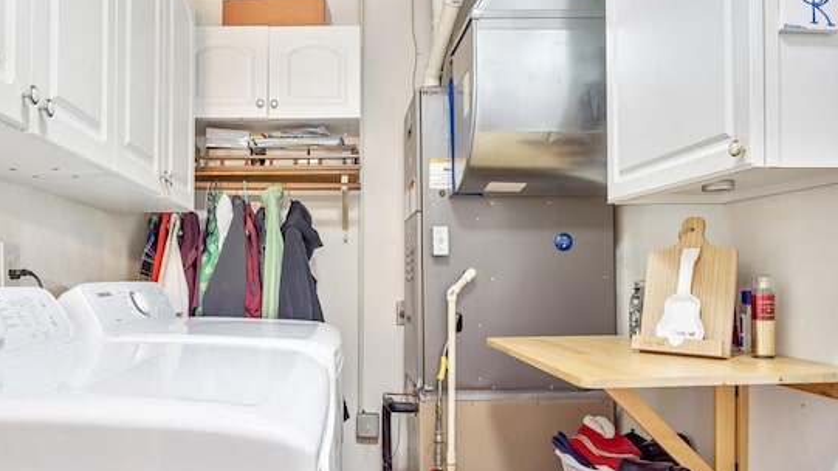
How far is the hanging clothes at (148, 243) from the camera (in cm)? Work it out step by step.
Edge pixels: (155, 214), (143, 280)
Physical size ≈ 27.6 cm
Size in the image = √((155 - 143)² + (280 - 214)²) = 67 px
Focal length ≈ 550 px
Depth = focal length · physical size / size in the image = 550 · 27.6 / 67 = 226.6 cm
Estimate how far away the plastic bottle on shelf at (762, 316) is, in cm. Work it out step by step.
Edge pixels: (763, 276), (763, 358)
Physical size ≈ 18.9 cm
Size in the image = 358 - 276 = 82 px
Depth = focal length · physical size / size in the image = 550 · 18.9 / 82 = 126.8 cm
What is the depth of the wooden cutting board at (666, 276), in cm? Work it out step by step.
Edge pixels: (690, 216), (690, 355)
Physical size ≈ 34.8 cm
Size in the image = 355 - 216 = 139 px
Depth = focal length · physical size / size in the image = 550 · 34.8 / 139 = 137.7 cm
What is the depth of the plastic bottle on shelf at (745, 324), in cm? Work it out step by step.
Edge pixels: (745, 289), (745, 351)
Physical size ≈ 15.5 cm
Size in the image = 351 - 289 = 62 px
Depth = focal length · physical size / size in the image = 550 · 15.5 / 62 = 137.5 cm
